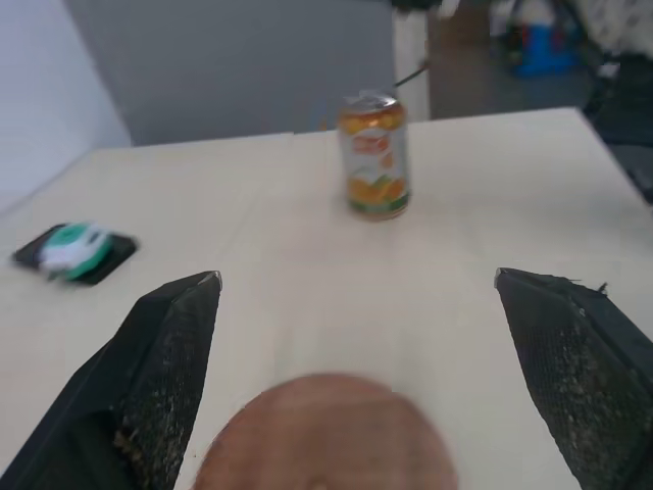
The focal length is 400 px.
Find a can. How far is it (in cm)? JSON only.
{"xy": [374, 153], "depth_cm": 36.8}
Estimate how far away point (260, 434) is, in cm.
24.3
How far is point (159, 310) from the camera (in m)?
0.07
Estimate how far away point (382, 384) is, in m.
0.28
